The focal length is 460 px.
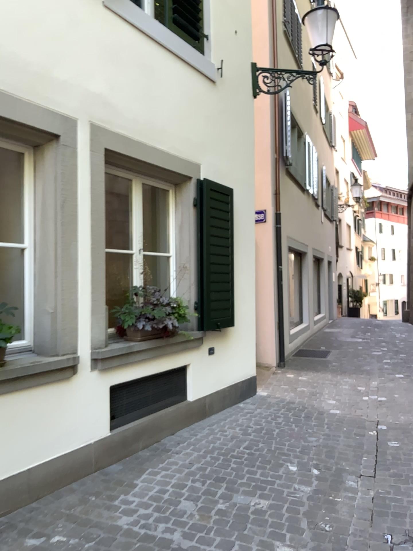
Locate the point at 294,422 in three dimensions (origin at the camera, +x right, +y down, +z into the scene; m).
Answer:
(0.86, 1.46, 4.56)

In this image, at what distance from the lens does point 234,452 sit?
12.5ft

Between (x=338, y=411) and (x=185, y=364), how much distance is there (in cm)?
178

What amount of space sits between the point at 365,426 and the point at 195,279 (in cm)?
218

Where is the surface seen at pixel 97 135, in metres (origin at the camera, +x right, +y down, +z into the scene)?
(-0.84, -1.05, 3.50)

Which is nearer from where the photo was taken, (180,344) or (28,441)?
(28,441)

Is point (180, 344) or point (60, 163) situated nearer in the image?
point (60, 163)

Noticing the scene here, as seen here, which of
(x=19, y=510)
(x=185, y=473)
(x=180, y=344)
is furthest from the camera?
(x=180, y=344)

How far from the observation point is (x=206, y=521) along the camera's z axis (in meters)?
2.76

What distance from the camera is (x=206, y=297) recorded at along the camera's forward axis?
15.1ft

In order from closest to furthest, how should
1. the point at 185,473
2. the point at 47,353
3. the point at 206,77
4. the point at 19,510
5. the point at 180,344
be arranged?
1. the point at 19,510
2. the point at 47,353
3. the point at 185,473
4. the point at 180,344
5. the point at 206,77

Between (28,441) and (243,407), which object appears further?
(243,407)

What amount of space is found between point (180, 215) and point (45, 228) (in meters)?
1.67

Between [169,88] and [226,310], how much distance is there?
7.36ft

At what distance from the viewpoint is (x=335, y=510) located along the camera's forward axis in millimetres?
2947

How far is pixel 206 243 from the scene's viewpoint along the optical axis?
4613mm

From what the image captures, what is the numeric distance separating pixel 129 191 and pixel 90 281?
39.7 inches

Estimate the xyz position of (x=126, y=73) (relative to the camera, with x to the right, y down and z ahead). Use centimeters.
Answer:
(-65, -163, 376)

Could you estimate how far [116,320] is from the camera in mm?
3826

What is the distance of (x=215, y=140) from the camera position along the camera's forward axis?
4.98 meters

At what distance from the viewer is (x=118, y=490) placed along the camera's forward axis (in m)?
3.09

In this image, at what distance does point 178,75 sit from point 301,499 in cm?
376

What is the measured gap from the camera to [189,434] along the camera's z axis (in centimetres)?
412
